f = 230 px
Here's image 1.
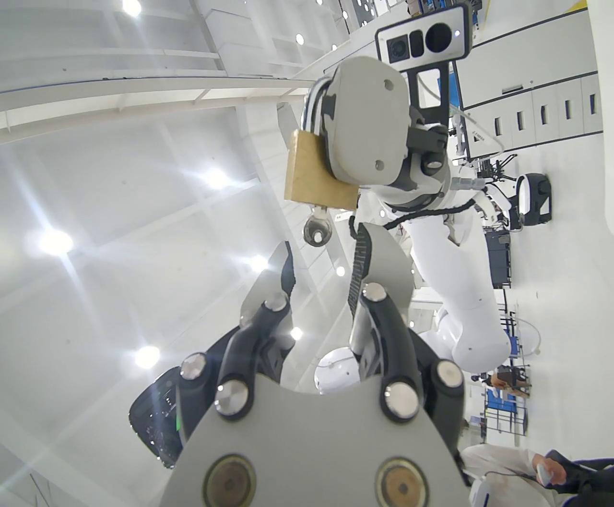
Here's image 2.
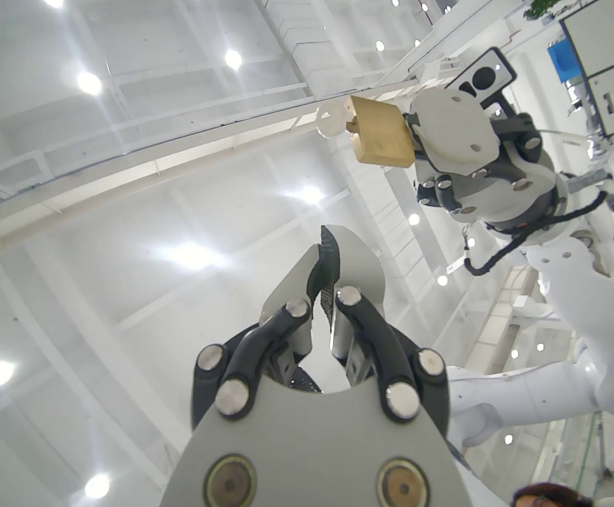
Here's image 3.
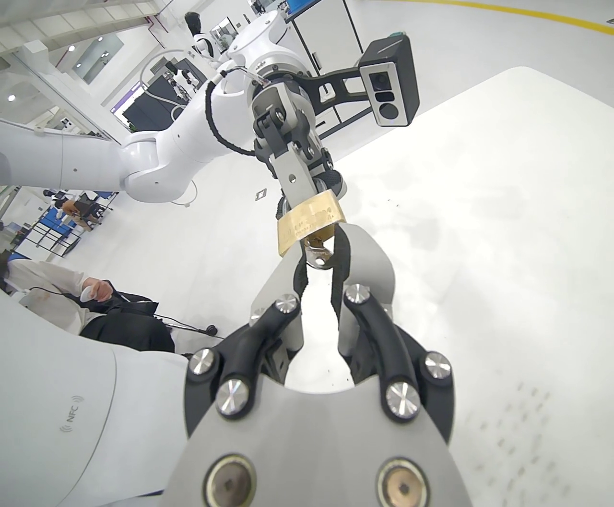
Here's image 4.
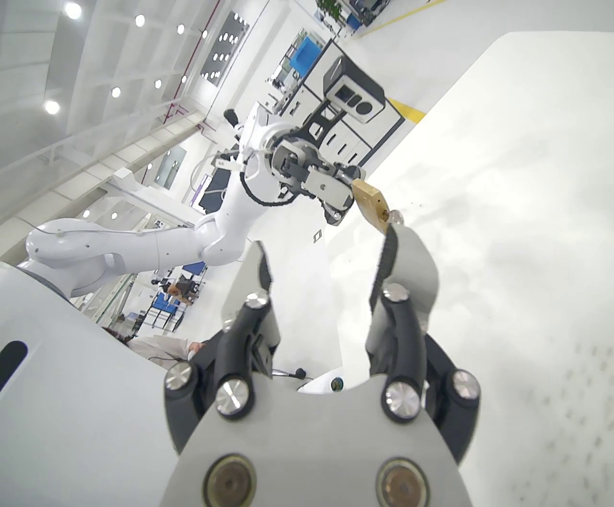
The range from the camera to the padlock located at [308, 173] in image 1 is 0.10 m.
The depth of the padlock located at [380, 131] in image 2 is 0.12 m.
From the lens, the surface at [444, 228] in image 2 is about 4.38 m away.
